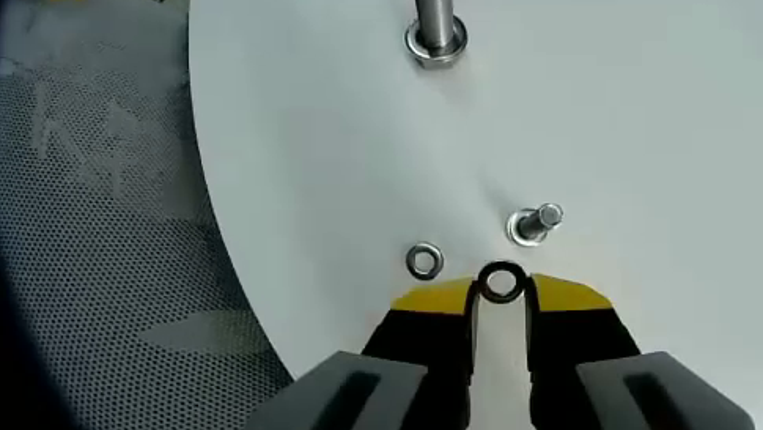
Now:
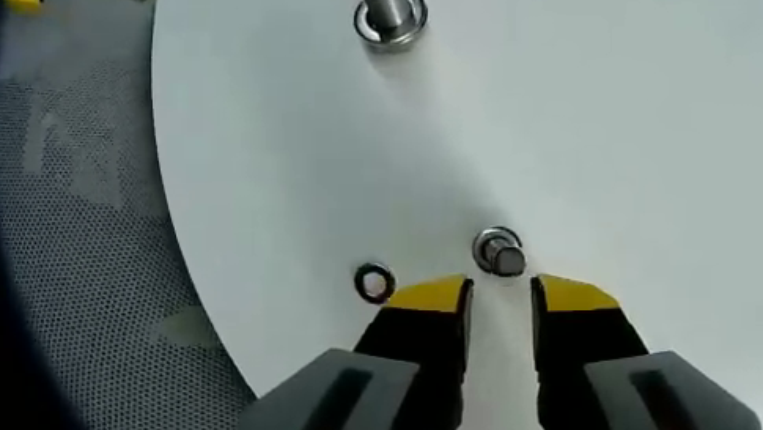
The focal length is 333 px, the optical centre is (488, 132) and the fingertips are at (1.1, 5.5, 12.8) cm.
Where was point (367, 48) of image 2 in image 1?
[414, 63]
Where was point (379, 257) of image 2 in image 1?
[427, 238]
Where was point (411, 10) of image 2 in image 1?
[454, 34]
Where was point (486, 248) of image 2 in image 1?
[524, 234]
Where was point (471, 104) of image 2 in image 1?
[504, 114]
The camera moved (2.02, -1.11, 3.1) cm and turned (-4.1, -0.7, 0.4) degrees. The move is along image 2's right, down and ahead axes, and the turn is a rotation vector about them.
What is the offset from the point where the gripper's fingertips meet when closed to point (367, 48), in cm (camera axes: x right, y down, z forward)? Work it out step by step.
Same point in image 1: (414, 63)
Lens distortion: too large to triangulate
Depth ≈ 16.9 cm
Right of the camera ≈ -6.6 cm
Down from the camera ≈ -4.6 cm
Offset = (right, down, depth) − fingertips = (-6.6, -4.6, 16.9) − (1.1, 5.5, 12.8) = (-7.7, -10.1, 4.1) cm
Between the fingers? no
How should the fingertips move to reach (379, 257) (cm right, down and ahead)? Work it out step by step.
Same point in image 1: (427, 238)
Lens distortion: too large to triangulate
Depth ≈ 13.9 cm
Right of the camera ≈ -5.0 cm
Down from the camera ≈ 5.7 cm
Offset = (right, down, depth) − fingertips = (-5.0, 5.7, 13.9) − (1.1, 5.5, 12.8) = (-6.1, 0.2, 1.1) cm
Between the fingers? no
